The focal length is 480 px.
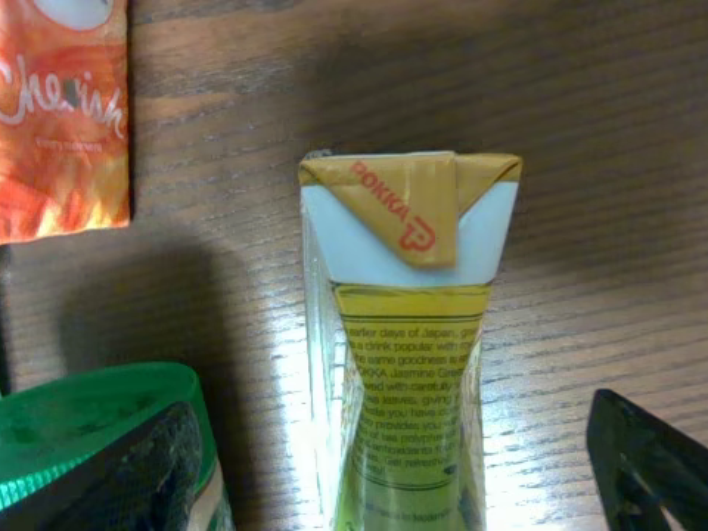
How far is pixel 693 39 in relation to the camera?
118 millimetres

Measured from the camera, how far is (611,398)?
0.085 metres

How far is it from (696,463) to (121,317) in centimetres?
14.9

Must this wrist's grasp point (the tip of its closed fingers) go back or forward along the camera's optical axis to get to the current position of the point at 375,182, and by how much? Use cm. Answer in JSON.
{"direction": "back", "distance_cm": 2.0}

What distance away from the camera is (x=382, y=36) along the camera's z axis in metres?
0.129

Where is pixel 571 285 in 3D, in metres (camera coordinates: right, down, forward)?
(0.062, 0.006, 0.132)

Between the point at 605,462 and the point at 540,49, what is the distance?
0.333 feet

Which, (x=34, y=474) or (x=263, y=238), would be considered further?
(x=263, y=238)

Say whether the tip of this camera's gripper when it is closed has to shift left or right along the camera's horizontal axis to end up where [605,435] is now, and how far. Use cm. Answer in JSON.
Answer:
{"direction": "right", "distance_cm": 4.0}

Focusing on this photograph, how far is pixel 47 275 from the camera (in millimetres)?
153

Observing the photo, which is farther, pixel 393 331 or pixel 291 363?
pixel 291 363

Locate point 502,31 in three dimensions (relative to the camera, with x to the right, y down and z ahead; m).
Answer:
(0.040, -0.062, 0.124)

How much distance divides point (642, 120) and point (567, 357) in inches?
2.71

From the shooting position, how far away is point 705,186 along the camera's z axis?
0.123 metres

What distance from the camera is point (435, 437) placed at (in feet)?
0.265

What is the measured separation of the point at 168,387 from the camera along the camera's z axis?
0.421 ft

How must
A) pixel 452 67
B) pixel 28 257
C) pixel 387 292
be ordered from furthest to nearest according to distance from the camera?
pixel 28 257, pixel 452 67, pixel 387 292

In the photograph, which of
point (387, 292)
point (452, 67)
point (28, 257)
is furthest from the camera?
point (28, 257)

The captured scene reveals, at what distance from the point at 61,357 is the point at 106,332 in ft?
0.061

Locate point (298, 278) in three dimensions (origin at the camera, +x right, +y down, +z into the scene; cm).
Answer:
(-1.6, 0.4, 14.3)

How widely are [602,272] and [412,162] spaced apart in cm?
8.5

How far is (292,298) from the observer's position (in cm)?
14.4

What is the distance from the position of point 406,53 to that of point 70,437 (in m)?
0.123

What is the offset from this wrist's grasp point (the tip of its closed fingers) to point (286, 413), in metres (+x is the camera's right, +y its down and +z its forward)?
(-0.026, 0.012, 0.056)

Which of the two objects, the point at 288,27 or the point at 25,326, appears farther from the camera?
the point at 25,326

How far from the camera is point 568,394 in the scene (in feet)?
0.451

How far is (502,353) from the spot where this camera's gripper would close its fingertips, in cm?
5.8
